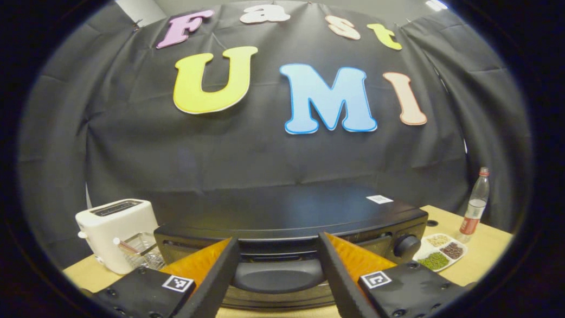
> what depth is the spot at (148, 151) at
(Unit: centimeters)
That's 49.8 cm.
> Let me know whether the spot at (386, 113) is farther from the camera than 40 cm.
Yes.
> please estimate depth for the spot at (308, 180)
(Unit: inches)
It's 22.6 in away.
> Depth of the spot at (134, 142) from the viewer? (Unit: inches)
19.1 in, roughly.
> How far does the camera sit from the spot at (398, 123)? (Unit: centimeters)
Close to 60.8 cm.
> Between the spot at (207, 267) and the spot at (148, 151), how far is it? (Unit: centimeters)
Roughly 61.7 cm.
